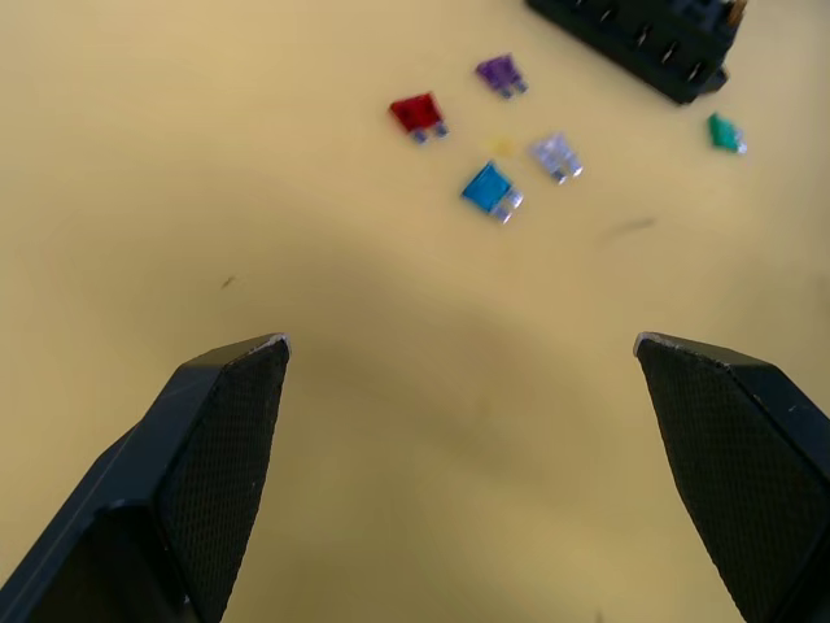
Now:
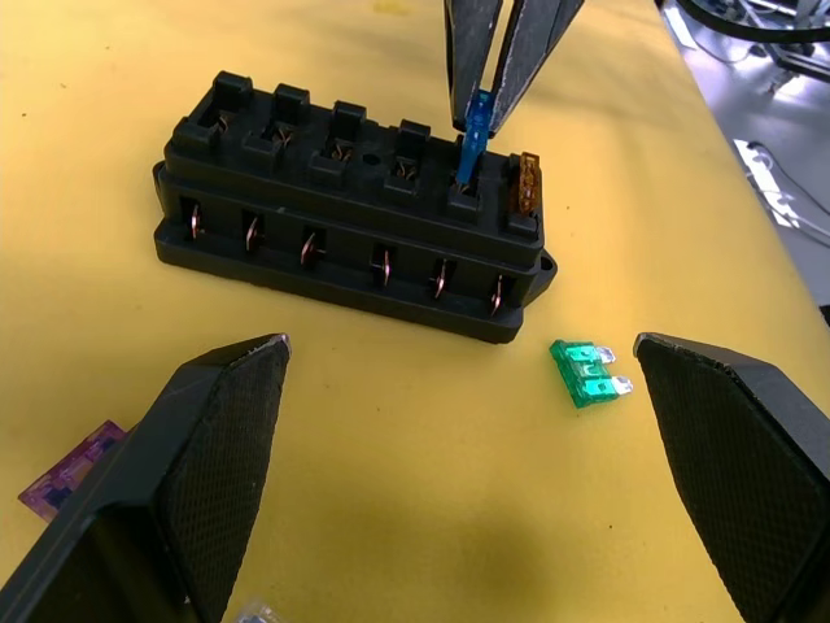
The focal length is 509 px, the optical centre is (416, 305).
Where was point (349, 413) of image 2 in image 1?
[601, 94]
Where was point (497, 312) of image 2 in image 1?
[689, 82]
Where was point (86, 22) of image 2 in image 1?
out of view
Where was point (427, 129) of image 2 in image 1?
out of view
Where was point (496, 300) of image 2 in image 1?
[691, 75]
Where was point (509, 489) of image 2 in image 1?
[668, 149]
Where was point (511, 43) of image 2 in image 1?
out of view
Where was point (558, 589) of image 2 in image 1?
[679, 187]
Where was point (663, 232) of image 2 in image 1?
[805, 88]
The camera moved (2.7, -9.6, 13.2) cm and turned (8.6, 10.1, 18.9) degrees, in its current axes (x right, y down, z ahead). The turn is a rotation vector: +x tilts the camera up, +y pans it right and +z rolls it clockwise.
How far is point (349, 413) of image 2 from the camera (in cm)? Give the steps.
In image 1: (601, 94)
Lens distortion: small
Corrected for the turn = (601, 94) rotated by (-8.6, -10.1, -18.9) degrees = (441, 154)
Shift in y = 154 − 413 = -259 px
Pixels from centre = 154 − 305 = -151 px
Depth = (focal length × move down − pixels from centre × move ahead) / shift = (509 × (-9.6) − (-151) × 13.2) / (-259) = (-4886.4 − (-1993.2)) / (-259) = -2893.2 / (-259) = 11.2 cm
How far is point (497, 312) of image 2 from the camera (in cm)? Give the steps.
In image 1: (689, 82)
Lens distortion: small
Corrected for the turn = (689, 82) rotated by (-8.6, -10.1, -18.9) degrees = (509, 125)
Shift in y = 125 − 312 = -187 px
Pixels from centre = 125 − 305 = -180 px
Depth = (focal length × move down − pixels from centre × move ahead) / shift = (509 × (-9.6) − (-180) × 13.2) / (-187) = (-4886.4 − (-2376)) / (-187) = -2510.4 / (-187) = 13.4 cm
